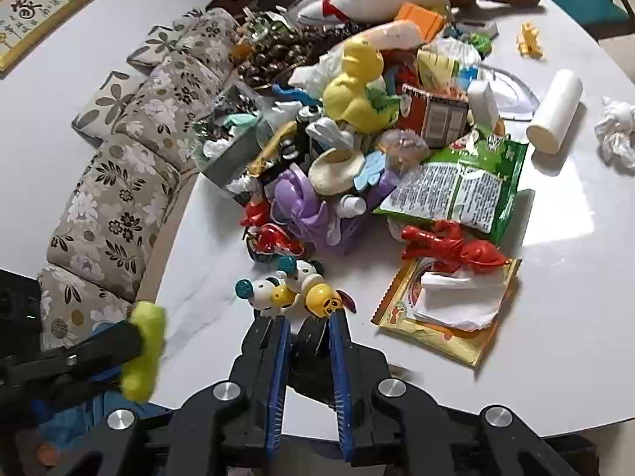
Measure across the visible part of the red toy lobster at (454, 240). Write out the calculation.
Real span ≈ 4.1 cm
Opposite edges: (454, 221), (454, 272)
Span in pixels = 272 - 221 = 51 px
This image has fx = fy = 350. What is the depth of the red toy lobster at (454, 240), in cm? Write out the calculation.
Depth = focal length * real span / span in pixels = 350 * 4.1 / 51 = 28.1 cm
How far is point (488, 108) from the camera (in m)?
0.288
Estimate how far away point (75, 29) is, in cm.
149.8
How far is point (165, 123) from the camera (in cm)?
175.7
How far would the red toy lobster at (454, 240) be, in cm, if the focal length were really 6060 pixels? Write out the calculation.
Depth = focal length * real span / span in pixels = 6060 * 4.1 / 51 = 487.2 cm
